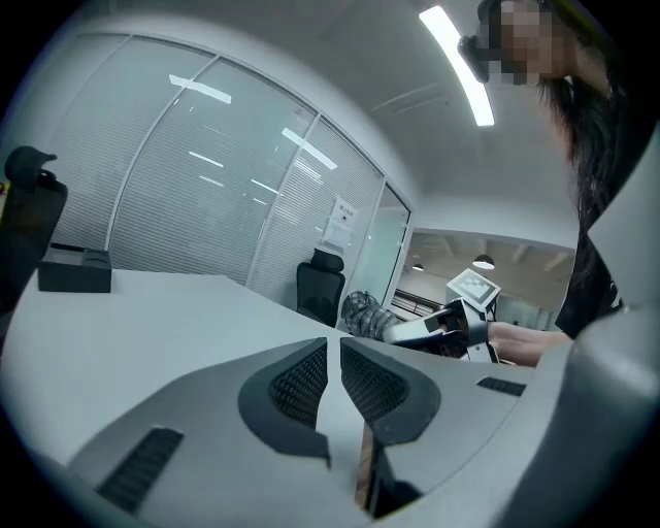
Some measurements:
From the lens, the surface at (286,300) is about 1.32 m away.
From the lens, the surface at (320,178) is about 1.27 m away.
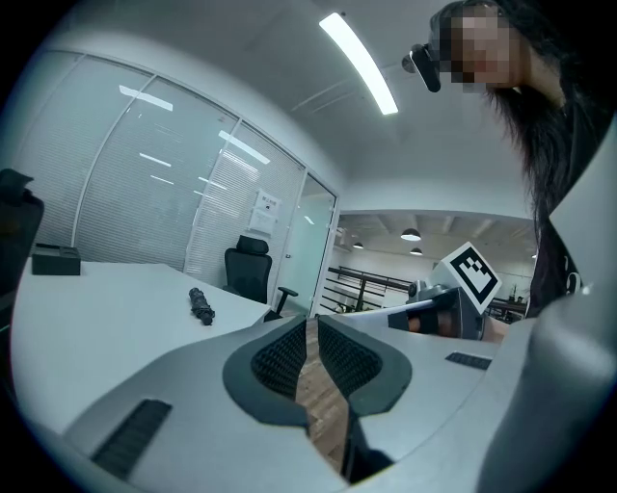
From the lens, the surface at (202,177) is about 1.07 m away.
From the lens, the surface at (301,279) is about 2.20 m away.
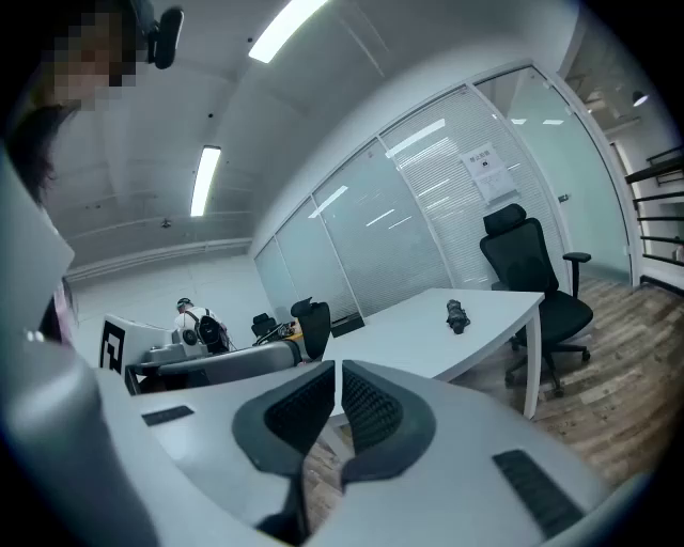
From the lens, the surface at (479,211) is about 1.03 m away.
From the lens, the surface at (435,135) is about 1.04 m away.
